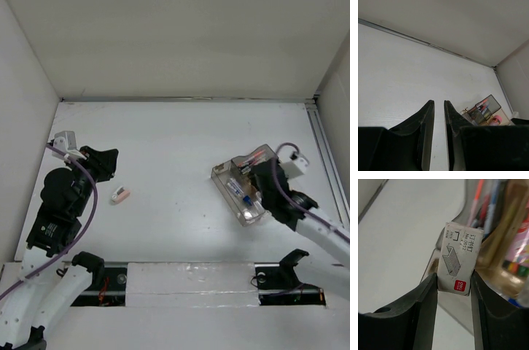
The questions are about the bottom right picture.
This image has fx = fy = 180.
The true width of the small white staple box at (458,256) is 26mm.
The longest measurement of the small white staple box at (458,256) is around 51mm.
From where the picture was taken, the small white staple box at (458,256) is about 128mm away.
